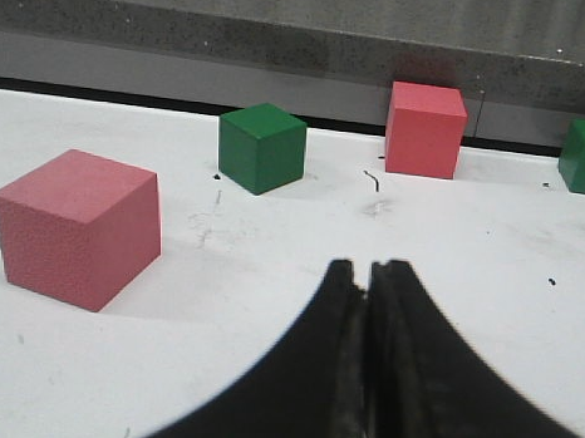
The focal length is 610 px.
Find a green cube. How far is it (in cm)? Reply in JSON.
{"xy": [262, 141], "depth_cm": 44.6}
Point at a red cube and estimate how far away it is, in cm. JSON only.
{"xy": [78, 220], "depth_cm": 31.4}
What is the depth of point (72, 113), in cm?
54.3
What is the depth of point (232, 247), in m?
0.406
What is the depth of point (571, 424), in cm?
31.6
